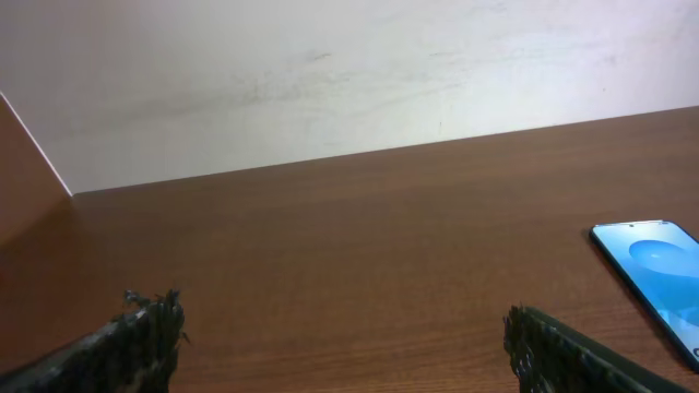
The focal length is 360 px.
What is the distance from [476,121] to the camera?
0.60 meters

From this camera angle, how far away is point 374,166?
57.3 centimetres

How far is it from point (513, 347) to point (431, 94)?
1.732 ft

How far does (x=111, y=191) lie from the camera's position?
653mm

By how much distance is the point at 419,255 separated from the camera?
37.3 centimetres

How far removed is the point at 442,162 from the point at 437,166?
1.5cm

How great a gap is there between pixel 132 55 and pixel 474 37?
527 millimetres

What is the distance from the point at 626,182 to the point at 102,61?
2.504 ft

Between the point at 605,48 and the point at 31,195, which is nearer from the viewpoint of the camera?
the point at 605,48

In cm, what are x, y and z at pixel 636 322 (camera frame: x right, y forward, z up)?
(21.9, 26.8, -9.6)

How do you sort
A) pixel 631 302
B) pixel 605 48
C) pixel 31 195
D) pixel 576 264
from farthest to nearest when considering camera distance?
pixel 31 195, pixel 605 48, pixel 576 264, pixel 631 302

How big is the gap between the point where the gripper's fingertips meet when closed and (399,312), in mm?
232

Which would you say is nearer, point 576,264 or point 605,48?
point 576,264

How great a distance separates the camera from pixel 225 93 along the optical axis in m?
0.57

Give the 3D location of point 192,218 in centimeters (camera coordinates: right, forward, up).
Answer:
(-23.0, 51.5, -3.2)

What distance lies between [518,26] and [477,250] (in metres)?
0.37

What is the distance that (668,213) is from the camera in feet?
1.21

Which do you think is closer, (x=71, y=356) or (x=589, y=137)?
(x=71, y=356)

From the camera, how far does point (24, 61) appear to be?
55.5cm

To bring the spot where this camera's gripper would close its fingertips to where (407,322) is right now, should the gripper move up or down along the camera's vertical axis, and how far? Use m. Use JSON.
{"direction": "down", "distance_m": 0.073}

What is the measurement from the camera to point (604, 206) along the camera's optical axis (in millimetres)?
395

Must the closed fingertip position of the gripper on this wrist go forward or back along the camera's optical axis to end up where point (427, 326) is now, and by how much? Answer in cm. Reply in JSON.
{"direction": "forward", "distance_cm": 20.0}

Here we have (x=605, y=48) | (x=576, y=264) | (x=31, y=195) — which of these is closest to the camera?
(x=576, y=264)

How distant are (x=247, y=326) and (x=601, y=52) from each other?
62.8 cm

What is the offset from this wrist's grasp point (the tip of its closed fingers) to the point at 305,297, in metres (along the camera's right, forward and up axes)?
(-0.043, 0.251, -0.064)

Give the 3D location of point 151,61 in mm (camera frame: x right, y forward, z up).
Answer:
(-312, 551, 213)

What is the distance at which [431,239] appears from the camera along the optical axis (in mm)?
393
